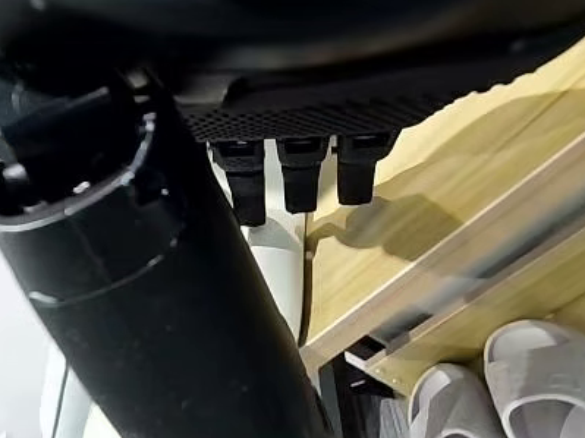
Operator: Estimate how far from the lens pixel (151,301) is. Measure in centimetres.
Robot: approx. 5.1cm
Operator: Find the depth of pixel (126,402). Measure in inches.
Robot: approx. 2.2in
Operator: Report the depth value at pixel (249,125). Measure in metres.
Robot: approx. 0.072m
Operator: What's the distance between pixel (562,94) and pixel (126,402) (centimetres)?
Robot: approx. 16.1cm
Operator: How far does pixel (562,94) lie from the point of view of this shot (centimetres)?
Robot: approx. 15.7cm
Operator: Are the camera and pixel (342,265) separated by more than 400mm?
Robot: no
